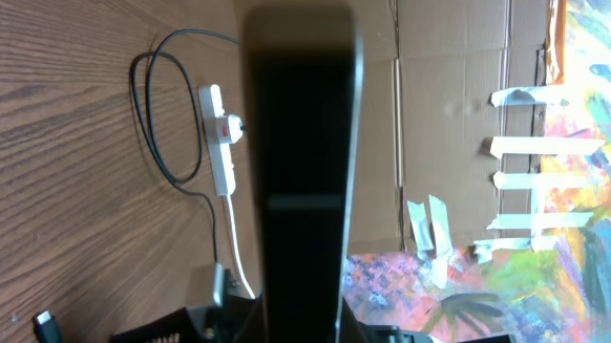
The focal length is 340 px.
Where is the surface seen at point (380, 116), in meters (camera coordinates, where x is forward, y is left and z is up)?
(1.022, -0.224, 0.163)

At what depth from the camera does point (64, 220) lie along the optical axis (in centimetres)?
27.1

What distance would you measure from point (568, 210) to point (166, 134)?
1.216 m

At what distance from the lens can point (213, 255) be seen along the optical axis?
60.2cm

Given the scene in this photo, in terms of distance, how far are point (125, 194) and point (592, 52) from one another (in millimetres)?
1226

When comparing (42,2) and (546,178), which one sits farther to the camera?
(546,178)

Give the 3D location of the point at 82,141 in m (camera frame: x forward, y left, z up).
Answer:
(0.301, 0.197, 0.027)

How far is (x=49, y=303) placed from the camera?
250mm

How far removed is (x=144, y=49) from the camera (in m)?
0.426

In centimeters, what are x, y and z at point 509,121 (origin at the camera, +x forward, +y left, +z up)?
(100.5, -60.7, 15.0)

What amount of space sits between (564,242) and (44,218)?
137.0 centimetres

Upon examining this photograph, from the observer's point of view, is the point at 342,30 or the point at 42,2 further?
the point at 42,2

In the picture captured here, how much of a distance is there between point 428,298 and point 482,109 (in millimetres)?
660

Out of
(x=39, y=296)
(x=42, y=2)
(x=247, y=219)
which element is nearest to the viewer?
(x=39, y=296)

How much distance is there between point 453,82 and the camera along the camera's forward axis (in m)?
0.984

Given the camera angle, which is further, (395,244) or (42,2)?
(395,244)

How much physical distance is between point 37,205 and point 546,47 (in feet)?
3.886

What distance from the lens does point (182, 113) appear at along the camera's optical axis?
20.53 inches

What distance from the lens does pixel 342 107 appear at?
4.4 centimetres

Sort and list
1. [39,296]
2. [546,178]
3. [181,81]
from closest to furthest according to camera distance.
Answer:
[39,296], [181,81], [546,178]

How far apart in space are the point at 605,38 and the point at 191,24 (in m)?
1.108

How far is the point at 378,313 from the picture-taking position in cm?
120.0

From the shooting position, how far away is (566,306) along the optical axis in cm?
116.9
